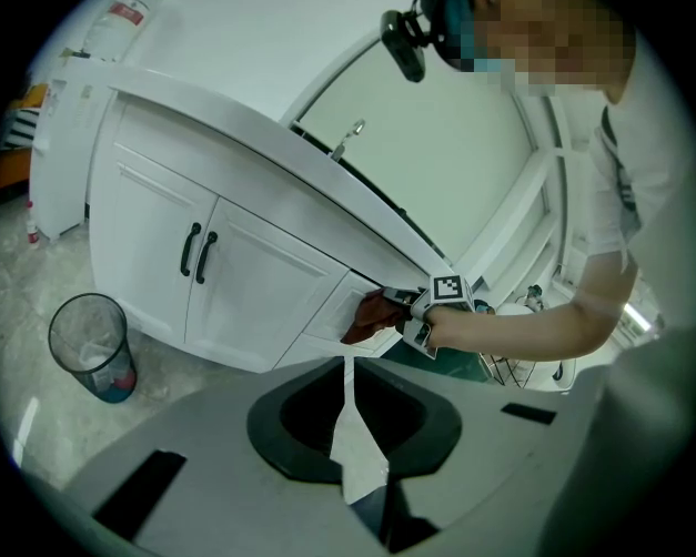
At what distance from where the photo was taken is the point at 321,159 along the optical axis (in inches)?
8.22

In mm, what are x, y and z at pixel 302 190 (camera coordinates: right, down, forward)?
(-76, -147, 255)

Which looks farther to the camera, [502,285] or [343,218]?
[502,285]

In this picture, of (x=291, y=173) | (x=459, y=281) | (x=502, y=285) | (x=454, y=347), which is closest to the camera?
(x=291, y=173)

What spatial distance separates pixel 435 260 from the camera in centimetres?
36.4

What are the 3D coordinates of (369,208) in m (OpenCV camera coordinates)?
(0.035, -0.117, 0.265)

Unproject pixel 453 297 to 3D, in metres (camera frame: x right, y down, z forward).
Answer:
(0.193, 0.036, 0.277)

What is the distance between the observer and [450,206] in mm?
1047

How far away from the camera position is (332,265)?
13.68 inches

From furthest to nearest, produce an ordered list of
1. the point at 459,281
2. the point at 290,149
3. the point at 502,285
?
the point at 502,285 → the point at 459,281 → the point at 290,149

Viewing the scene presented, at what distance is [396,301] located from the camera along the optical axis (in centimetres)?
37.1

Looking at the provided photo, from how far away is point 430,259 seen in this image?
1.174 feet

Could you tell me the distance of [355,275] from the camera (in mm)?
375

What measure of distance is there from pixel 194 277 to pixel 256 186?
22.9 centimetres

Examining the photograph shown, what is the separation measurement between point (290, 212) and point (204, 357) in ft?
1.70

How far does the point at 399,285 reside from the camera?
424 millimetres

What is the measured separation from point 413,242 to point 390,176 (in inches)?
29.52

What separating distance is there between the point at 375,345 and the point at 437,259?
0.35m

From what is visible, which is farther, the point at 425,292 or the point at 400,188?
the point at 400,188

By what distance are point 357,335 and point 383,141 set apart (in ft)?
3.17

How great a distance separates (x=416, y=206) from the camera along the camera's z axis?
99.3cm

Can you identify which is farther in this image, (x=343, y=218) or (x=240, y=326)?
(x=240, y=326)

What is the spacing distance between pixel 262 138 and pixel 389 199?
35.15 inches
